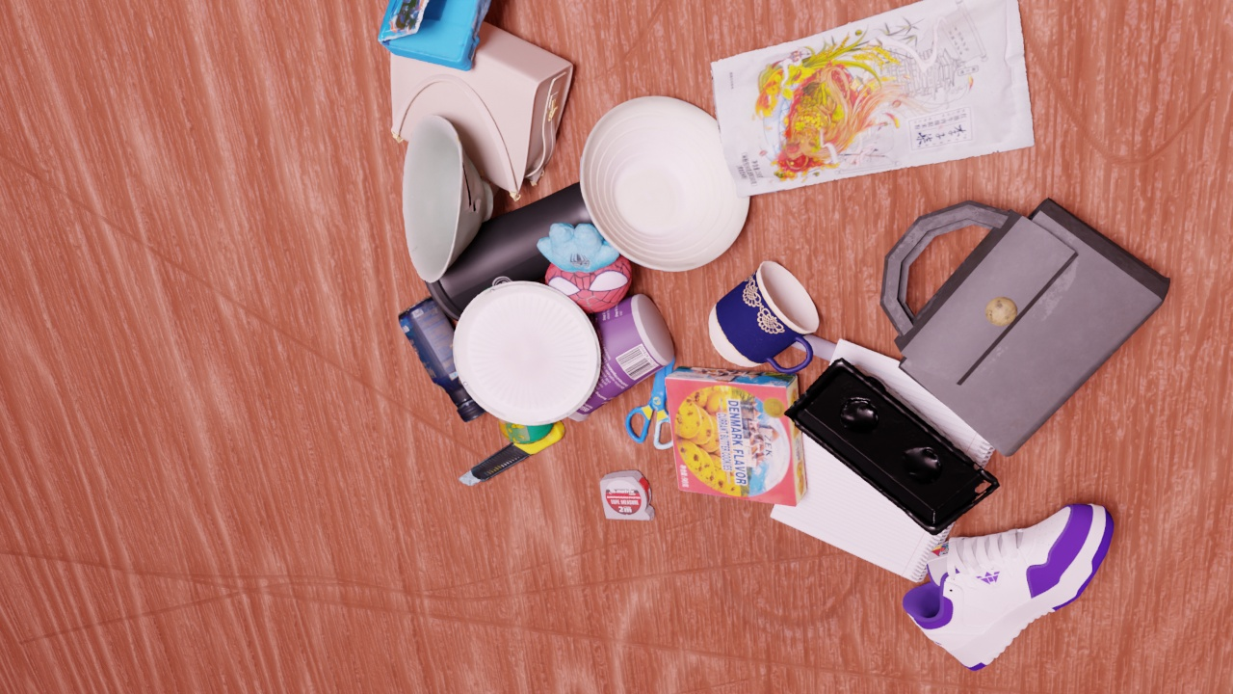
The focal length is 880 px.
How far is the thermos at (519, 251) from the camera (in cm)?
97.6
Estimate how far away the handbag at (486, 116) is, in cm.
95.4
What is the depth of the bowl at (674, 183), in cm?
88.5
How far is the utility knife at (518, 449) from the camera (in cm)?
113.4
